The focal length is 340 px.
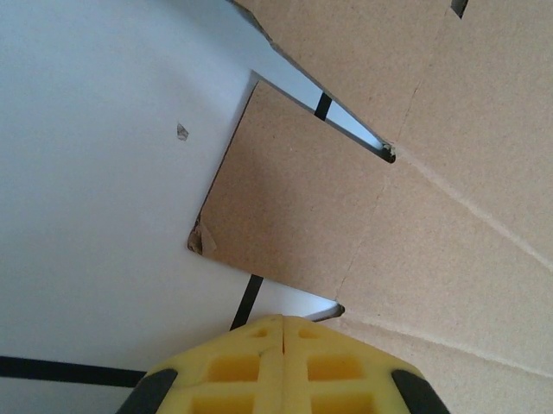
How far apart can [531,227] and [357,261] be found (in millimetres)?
113

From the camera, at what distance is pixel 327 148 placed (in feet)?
0.319

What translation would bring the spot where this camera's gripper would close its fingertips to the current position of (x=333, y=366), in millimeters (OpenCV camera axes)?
(11, -1, -21)

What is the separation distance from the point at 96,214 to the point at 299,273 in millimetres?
54

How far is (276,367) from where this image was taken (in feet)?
0.212

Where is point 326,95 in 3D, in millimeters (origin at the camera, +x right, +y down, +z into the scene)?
(14, -32, 95)

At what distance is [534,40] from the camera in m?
0.145

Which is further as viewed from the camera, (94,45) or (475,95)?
(475,95)

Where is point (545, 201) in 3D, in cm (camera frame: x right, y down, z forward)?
(13.4, -0.4, 16.8)

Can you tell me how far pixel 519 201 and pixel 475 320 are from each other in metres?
0.058

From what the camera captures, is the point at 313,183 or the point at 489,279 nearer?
the point at 313,183

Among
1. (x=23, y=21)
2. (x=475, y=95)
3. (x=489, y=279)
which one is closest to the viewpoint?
(x=23, y=21)

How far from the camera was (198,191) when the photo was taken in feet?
0.262

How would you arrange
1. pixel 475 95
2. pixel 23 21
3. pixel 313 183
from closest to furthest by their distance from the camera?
pixel 23 21, pixel 313 183, pixel 475 95

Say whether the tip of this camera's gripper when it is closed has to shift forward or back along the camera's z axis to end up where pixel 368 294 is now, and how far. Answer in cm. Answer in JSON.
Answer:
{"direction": "forward", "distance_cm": 1.9}

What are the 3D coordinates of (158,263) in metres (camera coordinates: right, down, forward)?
(-0.026, 0.012, 0.077)

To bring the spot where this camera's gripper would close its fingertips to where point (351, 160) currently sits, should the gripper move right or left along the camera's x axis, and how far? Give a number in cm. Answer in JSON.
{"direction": "right", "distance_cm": 2.1}

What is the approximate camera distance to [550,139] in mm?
163

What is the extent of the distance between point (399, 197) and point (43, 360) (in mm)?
106

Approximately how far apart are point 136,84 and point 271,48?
0.034m

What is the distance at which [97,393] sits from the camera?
7.3cm

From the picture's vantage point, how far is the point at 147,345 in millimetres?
78

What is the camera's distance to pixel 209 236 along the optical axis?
82 millimetres

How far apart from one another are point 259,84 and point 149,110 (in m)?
0.028

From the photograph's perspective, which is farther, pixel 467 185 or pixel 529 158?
pixel 529 158

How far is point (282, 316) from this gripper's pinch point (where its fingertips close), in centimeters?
0.8

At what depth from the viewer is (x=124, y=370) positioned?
76mm
